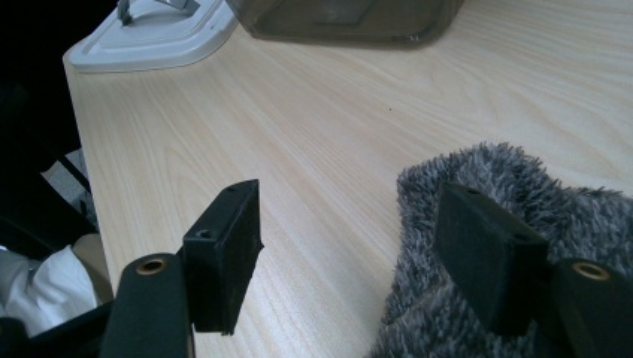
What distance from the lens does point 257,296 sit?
0.17 m

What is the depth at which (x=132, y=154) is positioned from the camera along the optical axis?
10.74 inches

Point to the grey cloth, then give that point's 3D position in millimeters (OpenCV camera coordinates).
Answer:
[581, 224], at (95, 16, 116)

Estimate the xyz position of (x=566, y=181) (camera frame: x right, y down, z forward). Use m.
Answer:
(0.116, 0.001, 0.149)

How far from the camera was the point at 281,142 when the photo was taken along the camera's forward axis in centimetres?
22.3

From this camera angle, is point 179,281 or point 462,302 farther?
point 462,302

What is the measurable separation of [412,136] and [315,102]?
0.259 ft

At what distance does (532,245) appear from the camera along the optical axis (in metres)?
0.06

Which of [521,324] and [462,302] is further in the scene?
[462,302]

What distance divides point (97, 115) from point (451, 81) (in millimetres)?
337

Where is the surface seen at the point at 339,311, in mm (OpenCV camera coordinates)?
(11, 61, 149)

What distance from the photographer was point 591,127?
16.0 centimetres

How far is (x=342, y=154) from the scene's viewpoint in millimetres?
200

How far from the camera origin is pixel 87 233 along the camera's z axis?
18.70 inches

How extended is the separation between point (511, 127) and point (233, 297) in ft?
0.55

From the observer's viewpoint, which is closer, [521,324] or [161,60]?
[521,324]

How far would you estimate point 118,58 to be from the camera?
14.43 inches

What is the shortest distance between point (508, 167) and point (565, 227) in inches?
1.15
